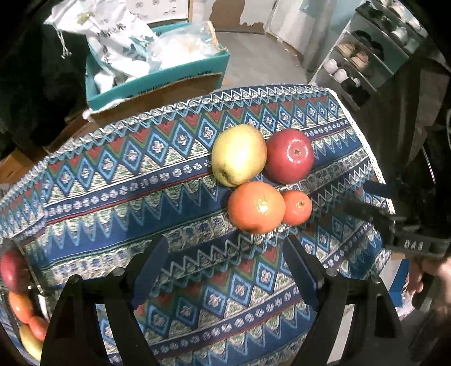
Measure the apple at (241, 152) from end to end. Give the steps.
Physical size ≈ 6.5 cm
Endpoints: (212, 167), (264, 141)
Size in the image = √((264 − 212)² + (167 − 141)²) = 58 px
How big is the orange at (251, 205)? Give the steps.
Physical size ≈ 6.0 cm
Endpoints: (230, 197), (282, 217)
Size in the image = √((282 − 230)² + (217 − 197)²) = 56 px
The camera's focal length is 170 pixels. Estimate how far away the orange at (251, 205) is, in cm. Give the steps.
Distance = focal length × physical size ÷ size in the image = 170 × 6.0 ÷ 56 = 18.2 cm
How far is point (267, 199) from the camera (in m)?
0.169
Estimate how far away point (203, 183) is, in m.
0.219
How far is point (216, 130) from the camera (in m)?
0.233
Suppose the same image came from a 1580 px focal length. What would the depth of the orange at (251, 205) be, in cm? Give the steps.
Distance = focal length × physical size ÷ size in the image = 1580 × 6.0 ÷ 56 = 169.3 cm
